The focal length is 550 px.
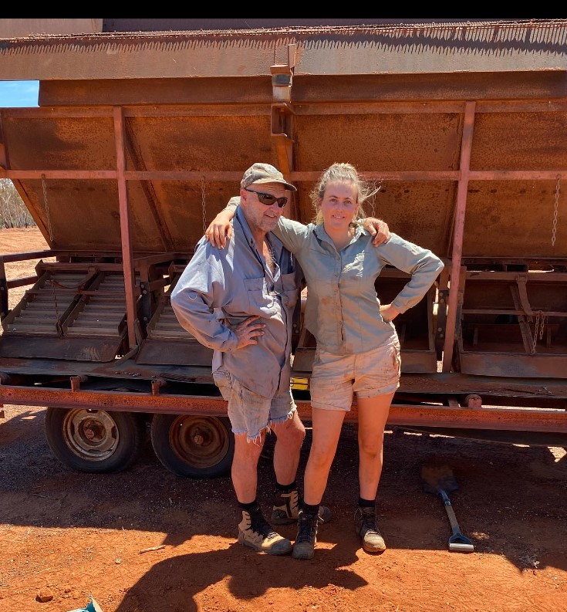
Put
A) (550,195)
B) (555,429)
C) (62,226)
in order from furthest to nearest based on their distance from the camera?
(62,226)
(550,195)
(555,429)

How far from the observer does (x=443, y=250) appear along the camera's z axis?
4.86 meters

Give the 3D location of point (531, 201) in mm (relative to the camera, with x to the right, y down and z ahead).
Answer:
(1954, -819, 4359)

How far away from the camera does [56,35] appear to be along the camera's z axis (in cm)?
405

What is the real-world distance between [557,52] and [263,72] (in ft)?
6.12

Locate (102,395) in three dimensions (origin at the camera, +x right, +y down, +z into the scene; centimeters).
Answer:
(-136, 67, 417)

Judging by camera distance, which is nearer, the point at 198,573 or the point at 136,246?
the point at 198,573

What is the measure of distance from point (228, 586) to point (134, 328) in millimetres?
2251

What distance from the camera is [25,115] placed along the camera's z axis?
4.34 meters

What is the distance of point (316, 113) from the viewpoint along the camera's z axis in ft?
12.9

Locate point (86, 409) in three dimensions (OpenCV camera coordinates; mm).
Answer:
(-1545, 809, 4336)

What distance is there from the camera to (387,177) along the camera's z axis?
387cm

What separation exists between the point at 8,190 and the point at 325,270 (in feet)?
92.0

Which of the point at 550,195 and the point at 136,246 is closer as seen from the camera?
the point at 550,195

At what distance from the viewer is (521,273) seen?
15.1 ft

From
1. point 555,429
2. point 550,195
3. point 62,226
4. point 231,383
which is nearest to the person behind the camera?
point 231,383

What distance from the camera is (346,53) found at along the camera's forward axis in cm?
366

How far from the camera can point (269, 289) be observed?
120 inches

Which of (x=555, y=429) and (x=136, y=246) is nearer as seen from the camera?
(x=555, y=429)

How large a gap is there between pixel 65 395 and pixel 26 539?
1030 millimetres

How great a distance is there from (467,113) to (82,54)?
2726mm

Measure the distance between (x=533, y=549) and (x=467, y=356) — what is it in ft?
4.36

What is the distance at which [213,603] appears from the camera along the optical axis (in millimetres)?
2906
